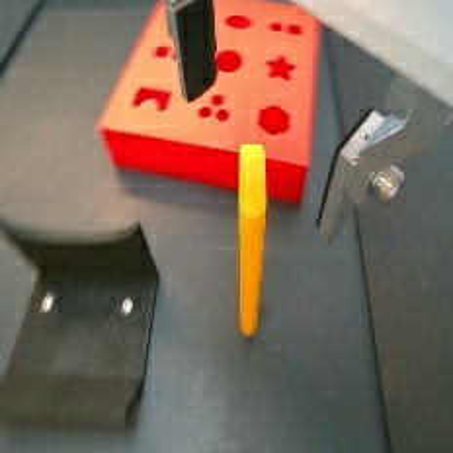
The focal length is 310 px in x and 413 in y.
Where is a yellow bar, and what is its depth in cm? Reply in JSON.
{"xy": [252, 196], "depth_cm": 16.6}
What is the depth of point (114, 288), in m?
0.295
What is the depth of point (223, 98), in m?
0.351
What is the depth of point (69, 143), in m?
0.386
